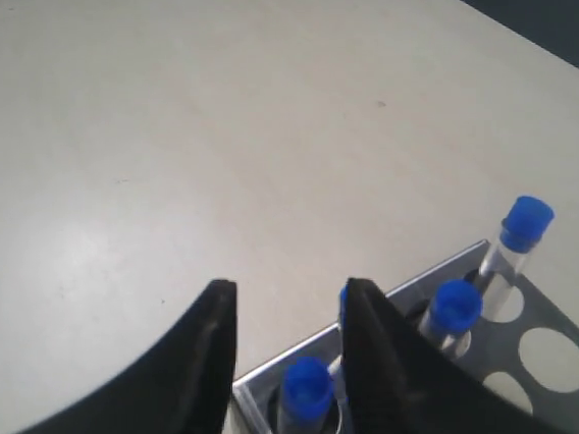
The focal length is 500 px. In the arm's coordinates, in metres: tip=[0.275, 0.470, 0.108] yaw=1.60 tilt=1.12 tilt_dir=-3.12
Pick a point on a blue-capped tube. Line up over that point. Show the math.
Blue-capped tube: pixel (531, 216)
Spot straight below the gripper: (287, 380)
Gap right in the picture ≈ 0.072 m
Gap up in the picture ≈ 0.039 m
Picture right, in the arm's axes = (cos(yaw), sin(yaw)) = (cos(1.60), sin(1.60)) = (-0.029, 1.000)
Picture up, in the arm's axes = (-sin(yaw), cos(yaw)) = (-1.000, -0.029)
Move = gap right × picture right + gap up × picture up = 0.072 × (-0.029, 1.000) + 0.039 × (-1.000, -0.029) = (-0.041, 0.071) m
Target = tip + move = (0.275, 0.470) + (-0.041, 0.071) = (0.234, 0.541) m
Distance to move = √((-0.041)² + 0.071²) = 0.082 m
Lined up before moving (within 0.02 m)? 0.082 ≥ 0.02, so no
